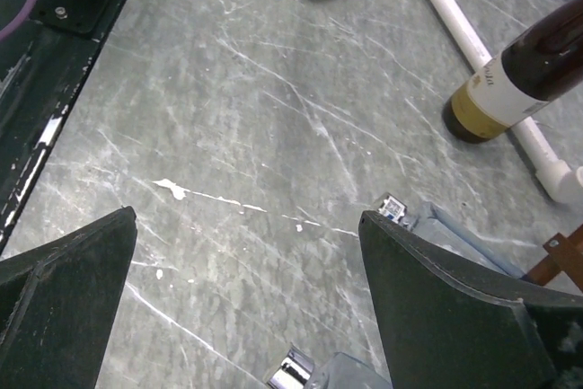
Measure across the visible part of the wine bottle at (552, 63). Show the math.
True size ~ 7.0 cm
Edges: (529, 29), (570, 89)
Size in pixels = sqrt((570 - 529)**2 + (89 - 29)**2) = 73 px
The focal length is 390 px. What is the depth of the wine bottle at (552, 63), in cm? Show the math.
Depth = focal length * true size / size in pixels = 390 * 7.0 / 73 = 37.4 cm
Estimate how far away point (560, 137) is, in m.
0.526
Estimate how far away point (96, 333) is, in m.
0.117
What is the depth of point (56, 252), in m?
0.099
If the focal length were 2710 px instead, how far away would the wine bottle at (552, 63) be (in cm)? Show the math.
Depth = focal length * true size / size in pixels = 2710 * 7.0 / 73 = 259.9 cm
